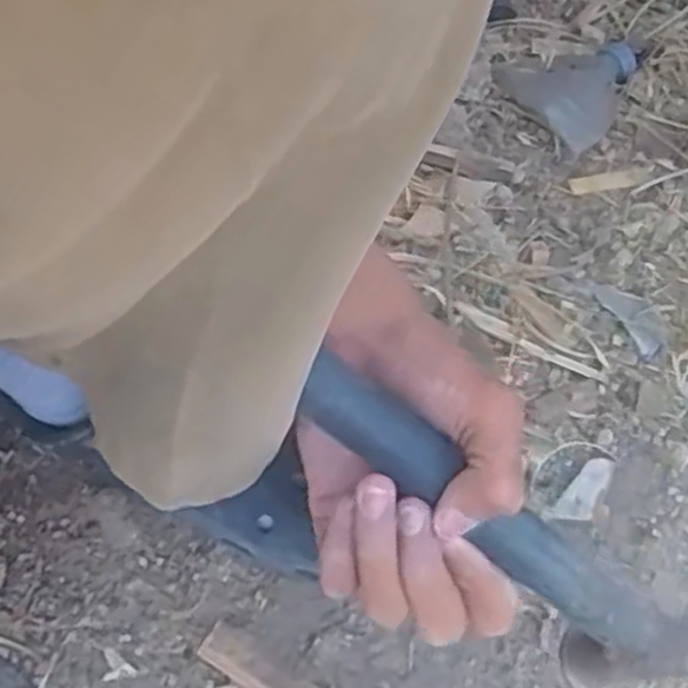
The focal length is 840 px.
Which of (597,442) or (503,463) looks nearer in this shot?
(503,463)

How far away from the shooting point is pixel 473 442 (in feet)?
1.08

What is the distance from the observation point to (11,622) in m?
0.49

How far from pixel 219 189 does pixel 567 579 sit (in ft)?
0.88

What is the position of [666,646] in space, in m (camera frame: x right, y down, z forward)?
(0.137, 0.127, 0.362)

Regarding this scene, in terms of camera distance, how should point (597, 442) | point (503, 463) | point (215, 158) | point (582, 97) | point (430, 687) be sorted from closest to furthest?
point (215, 158)
point (503, 463)
point (430, 687)
point (597, 442)
point (582, 97)

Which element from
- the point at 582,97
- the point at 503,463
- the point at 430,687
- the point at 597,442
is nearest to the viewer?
the point at 503,463

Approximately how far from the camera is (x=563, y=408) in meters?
0.54

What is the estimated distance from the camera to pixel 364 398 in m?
0.32

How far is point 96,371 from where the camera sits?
1.251 feet

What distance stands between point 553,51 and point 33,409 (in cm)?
49.7

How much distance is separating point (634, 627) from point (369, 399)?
0.16 metres

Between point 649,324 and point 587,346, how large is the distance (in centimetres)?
4.8

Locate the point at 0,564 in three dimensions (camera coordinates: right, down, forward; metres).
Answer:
(-0.184, 0.117, 0.507)

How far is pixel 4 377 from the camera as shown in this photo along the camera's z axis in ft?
1.53

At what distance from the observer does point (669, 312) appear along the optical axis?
1.837 ft

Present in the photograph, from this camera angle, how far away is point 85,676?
1.565 feet

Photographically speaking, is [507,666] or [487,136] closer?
[507,666]

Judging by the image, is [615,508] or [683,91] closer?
[615,508]

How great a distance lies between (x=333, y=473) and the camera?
380 millimetres

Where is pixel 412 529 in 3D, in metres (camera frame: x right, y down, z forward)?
(0.028, 0.070, 0.334)

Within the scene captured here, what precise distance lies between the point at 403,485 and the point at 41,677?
0.25m

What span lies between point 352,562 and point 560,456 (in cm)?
22.9
